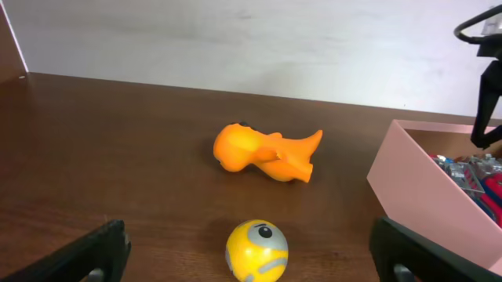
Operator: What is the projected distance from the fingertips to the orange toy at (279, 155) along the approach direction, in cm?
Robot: Around 21.0 centimeters forward.
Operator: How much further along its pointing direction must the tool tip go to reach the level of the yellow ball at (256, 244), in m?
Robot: 0.088 meters forward.
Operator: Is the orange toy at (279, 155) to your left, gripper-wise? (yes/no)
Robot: no
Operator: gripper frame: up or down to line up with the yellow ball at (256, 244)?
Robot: Move down.
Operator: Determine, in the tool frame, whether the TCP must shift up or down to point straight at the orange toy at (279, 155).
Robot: Move down.
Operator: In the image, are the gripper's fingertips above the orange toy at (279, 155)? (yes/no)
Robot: No.
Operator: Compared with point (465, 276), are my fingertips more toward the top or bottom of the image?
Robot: The fingertips are nearer the top of the image than point (465, 276).
